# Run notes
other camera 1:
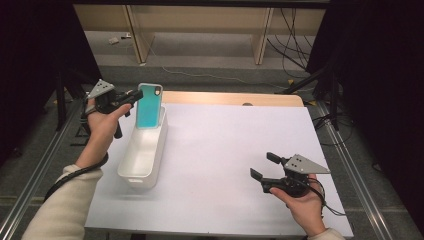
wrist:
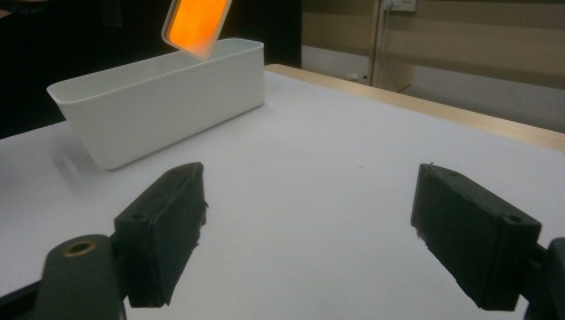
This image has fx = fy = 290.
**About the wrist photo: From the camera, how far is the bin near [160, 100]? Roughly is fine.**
349 millimetres

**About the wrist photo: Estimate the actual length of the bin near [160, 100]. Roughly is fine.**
256 millimetres

